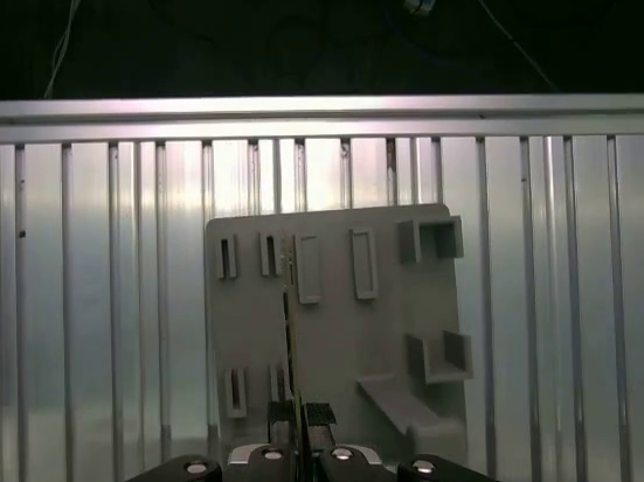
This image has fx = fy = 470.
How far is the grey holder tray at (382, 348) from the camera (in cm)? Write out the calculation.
Physical span: about 20.6 cm
Edge pixels: (214, 347), (459, 331)
Span in pixels = sqrt((459 - 214)^2 + (347 - 331)^2) = 246 px
Distance from the camera = focal length * physical span / span in pixels = 470 * 20.6 / 246 = 39.4 cm
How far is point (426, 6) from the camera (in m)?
1.22
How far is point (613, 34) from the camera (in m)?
1.24
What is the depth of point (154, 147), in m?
0.40
